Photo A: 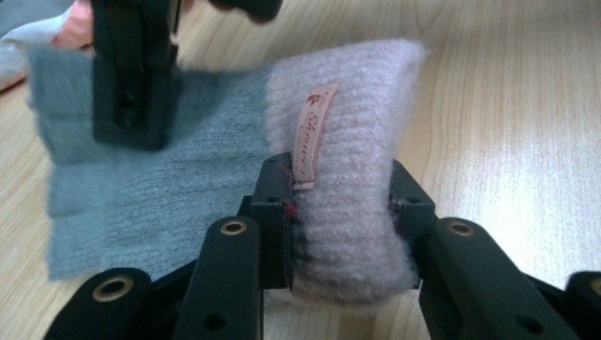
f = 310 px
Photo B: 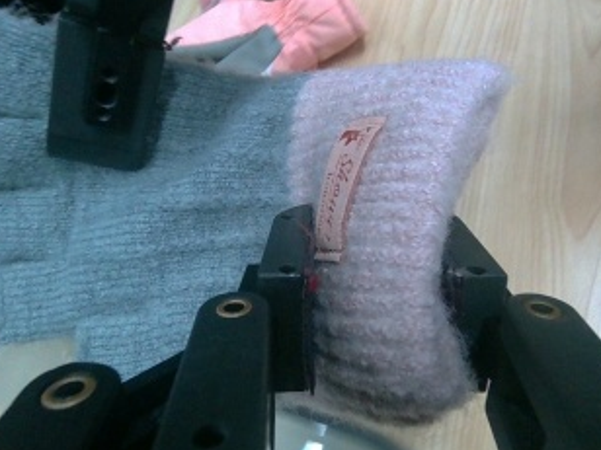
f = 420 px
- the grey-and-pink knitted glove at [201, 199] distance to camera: 117 millimetres
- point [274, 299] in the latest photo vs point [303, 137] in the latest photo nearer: point [274, 299] in the latest photo
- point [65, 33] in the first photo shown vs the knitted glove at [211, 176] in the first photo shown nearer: the knitted glove at [211, 176] in the first photo shown
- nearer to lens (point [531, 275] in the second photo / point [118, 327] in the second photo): point [118, 327] in the second photo
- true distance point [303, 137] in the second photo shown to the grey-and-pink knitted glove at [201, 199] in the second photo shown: 32 millimetres
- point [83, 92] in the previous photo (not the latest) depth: 113 millimetres
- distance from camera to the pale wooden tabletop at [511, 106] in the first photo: 128 millimetres
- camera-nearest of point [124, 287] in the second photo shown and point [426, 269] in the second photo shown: point [426, 269] in the second photo shown
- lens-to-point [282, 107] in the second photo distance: 125 millimetres
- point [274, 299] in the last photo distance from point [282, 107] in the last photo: 69 millimetres
